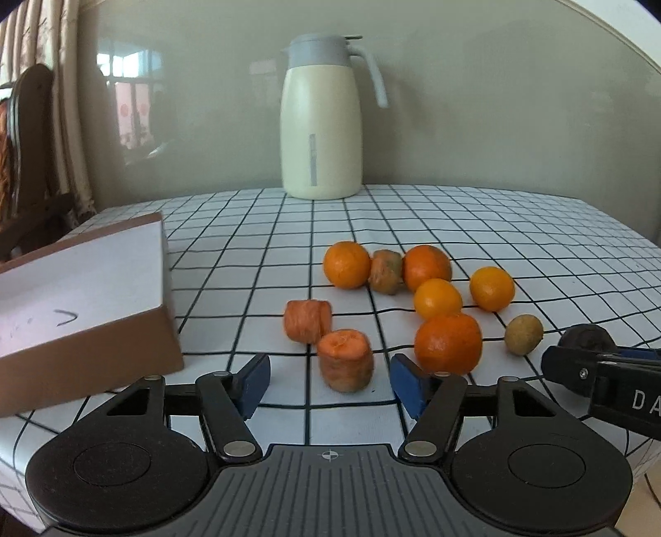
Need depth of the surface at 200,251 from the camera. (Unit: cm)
About 31.8 centimeters

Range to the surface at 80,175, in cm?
About 49.6 centimeters

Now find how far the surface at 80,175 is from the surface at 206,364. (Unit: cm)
About 66.1 centimeters

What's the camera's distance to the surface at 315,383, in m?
About 0.165 meters

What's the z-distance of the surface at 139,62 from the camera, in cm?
About 42.3 centimeters

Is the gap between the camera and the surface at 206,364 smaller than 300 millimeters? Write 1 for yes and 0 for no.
1

